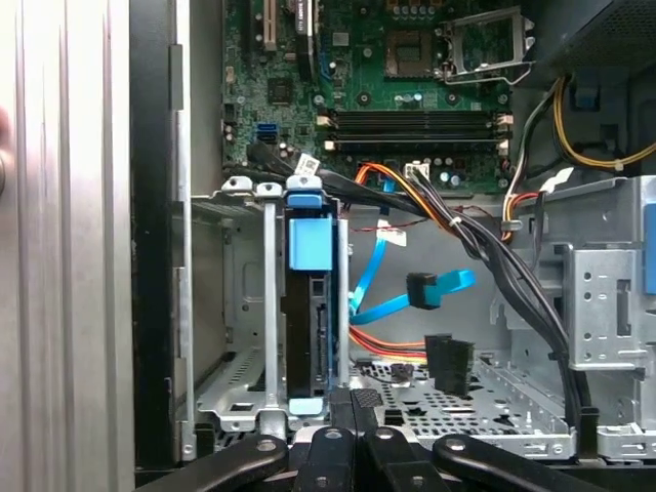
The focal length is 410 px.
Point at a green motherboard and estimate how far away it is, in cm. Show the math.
Pixel: (379, 48)
Endpoints: (223, 96), (509, 96)
Span in pixels = 509 - 223 = 286 px
Actual span ≈ 24.3 cm
Depth = focal length · actual span / span in pixels = 410 · 24.3 / 286 = 34.8 cm
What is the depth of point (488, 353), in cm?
36.3
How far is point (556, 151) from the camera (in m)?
0.324
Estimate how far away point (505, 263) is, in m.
0.258
